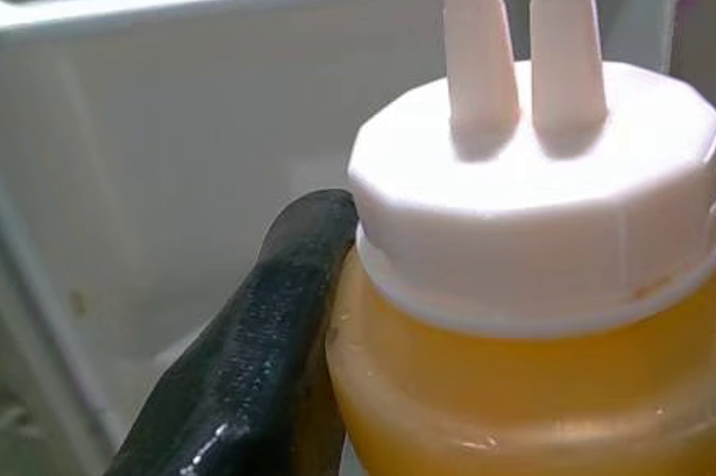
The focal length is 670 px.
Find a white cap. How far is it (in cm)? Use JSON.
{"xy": [539, 199], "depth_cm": 5.4}
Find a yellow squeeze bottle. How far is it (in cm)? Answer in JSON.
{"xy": [550, 350], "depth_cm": 5.7}
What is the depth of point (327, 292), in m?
0.068
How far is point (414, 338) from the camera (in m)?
0.061
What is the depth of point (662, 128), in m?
0.061
